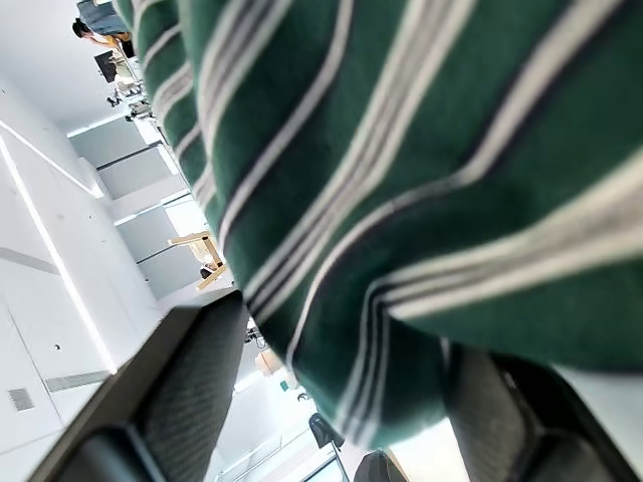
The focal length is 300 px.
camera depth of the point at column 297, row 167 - 72 millimetres.
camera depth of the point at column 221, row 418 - 75 millimetres.
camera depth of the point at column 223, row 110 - 74 millimetres.
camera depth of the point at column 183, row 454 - 63 millimetres.
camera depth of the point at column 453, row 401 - 70 millimetres.
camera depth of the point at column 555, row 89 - 51 millimetres.
